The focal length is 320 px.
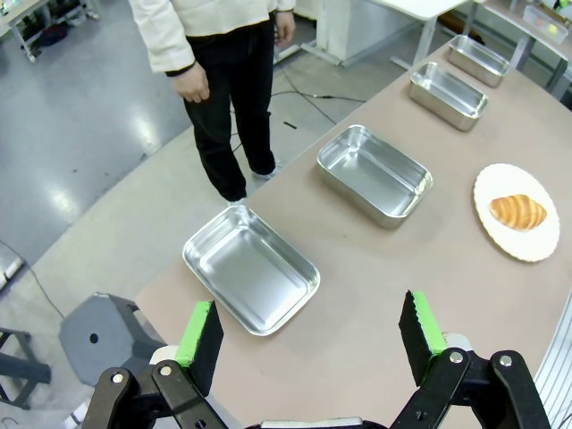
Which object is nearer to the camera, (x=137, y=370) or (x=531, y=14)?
(x=137, y=370)

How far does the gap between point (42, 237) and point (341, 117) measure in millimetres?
1941

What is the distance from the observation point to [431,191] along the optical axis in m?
0.567

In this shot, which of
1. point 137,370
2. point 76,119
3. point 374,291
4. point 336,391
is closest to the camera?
point 336,391

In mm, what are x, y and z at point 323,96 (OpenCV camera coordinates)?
(241, -776, 1949)

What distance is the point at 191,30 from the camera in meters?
0.685

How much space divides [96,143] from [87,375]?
157.9 centimetres

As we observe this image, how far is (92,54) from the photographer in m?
2.430

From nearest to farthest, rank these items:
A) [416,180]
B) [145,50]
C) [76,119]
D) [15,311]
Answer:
[416,180]
[15,311]
[76,119]
[145,50]

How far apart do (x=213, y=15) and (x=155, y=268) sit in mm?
1163

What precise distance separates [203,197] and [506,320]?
1.457m

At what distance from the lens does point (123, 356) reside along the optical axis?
2.737 ft

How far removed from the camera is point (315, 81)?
202.5 cm

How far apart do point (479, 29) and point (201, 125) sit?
3.278 meters

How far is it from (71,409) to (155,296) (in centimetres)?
128.1

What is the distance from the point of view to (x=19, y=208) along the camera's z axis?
163.1cm

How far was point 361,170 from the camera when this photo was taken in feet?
1.920

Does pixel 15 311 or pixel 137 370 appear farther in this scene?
pixel 15 311

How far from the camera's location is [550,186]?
57.1cm

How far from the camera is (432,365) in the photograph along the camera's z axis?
0.306ft

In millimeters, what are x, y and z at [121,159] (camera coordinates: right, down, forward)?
(-995, -363, 1776)

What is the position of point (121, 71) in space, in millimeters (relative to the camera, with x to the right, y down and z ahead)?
(-1339, -1211, 2221)
